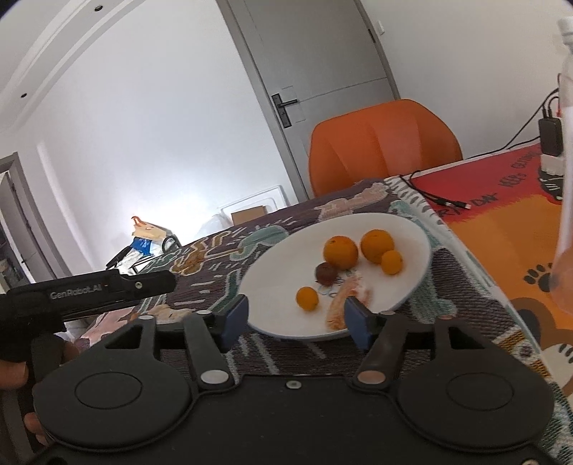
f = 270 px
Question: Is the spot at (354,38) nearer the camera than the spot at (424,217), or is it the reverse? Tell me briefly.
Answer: Pretty sure it's the spot at (424,217).

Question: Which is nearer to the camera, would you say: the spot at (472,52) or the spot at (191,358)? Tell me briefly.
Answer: The spot at (191,358) is closer.

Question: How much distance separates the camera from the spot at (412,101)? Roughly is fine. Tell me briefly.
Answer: It's about 73 centimetres away.

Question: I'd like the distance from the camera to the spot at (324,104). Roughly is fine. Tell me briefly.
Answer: 156 centimetres or so.

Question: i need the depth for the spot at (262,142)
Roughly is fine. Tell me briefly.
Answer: Looks like 169 centimetres.

